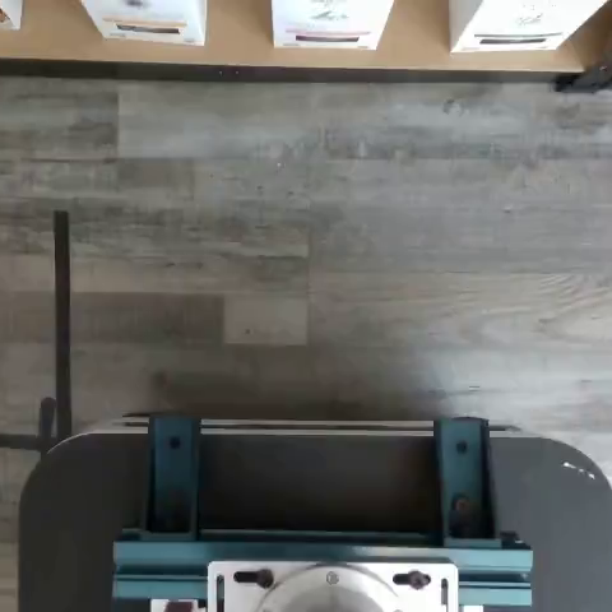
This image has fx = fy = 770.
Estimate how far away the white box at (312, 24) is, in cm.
81.2
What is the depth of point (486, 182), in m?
0.966
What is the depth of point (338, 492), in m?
0.651
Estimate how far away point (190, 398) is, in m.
0.982
